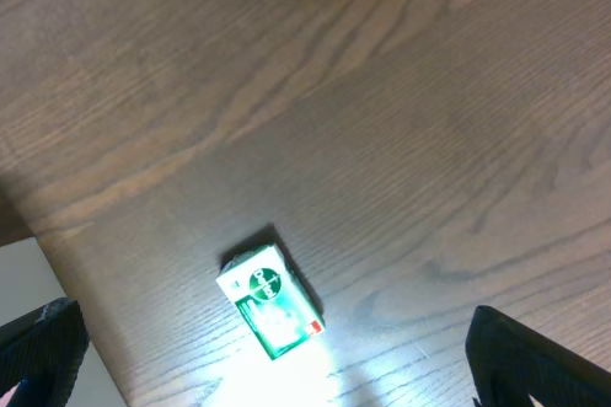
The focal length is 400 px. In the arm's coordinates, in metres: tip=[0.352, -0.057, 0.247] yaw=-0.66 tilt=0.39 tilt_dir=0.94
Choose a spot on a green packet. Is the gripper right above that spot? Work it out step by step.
Green packet: pixel (258, 283)
Where the gripper would land: (275, 219)
Error right in the picture ≈ -0.013 m
Error up in the picture ≈ -0.050 m
Picture right, in the arm's axes = (cos(yaw), sin(yaw)) = (cos(-0.66), sin(-0.66)) = (0.790, -0.613)
Picture up, in the arm's axes = (-sin(yaw), cos(yaw)) = (0.613, 0.790)
Move = error right * picture right + error up * picture up = -0.013 * (0.790, -0.613) + (-0.050) * (0.613, 0.790) = (-0.041, -0.032) m
New position = tip + move = (0.352, -0.057) + (-0.041, -0.032) = (0.311, -0.089) m
Distance to move = sqrt((-0.041)^2 + (-0.032)^2) = 0.052 m
Lined up (within 0.02 m)? 0.052 >= 0.02, so no
